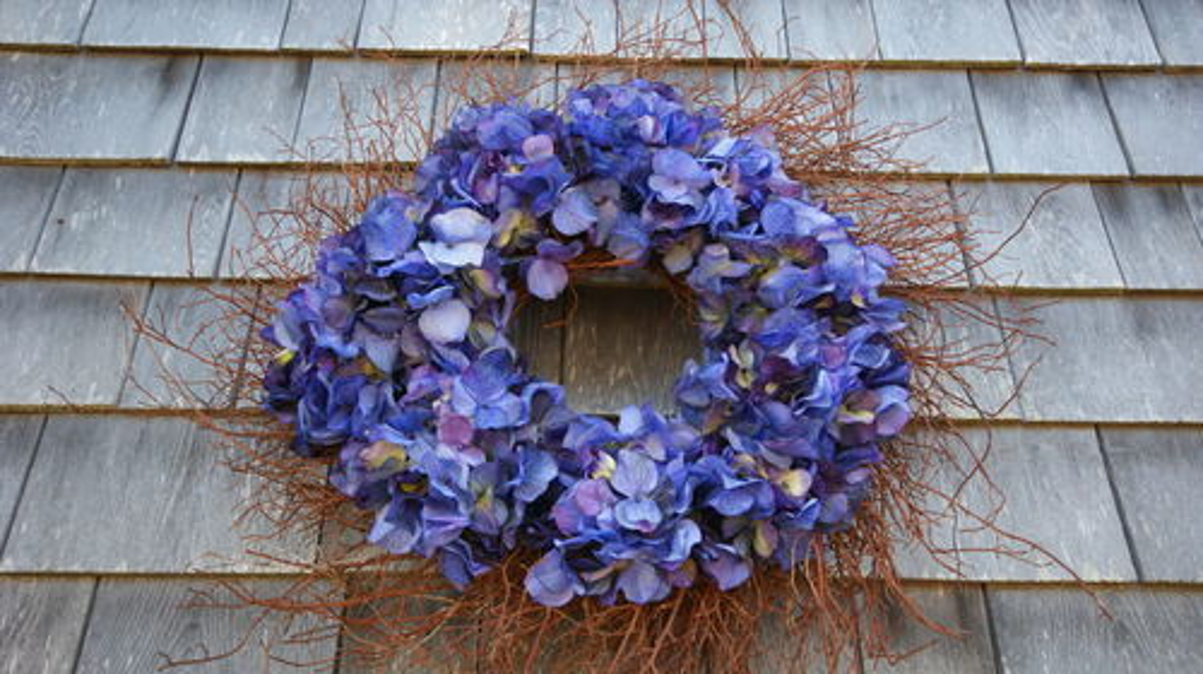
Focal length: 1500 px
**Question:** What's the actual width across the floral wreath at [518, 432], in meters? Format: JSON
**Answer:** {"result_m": 0.520}

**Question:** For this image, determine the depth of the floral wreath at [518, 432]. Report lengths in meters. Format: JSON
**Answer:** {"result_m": 1.194}

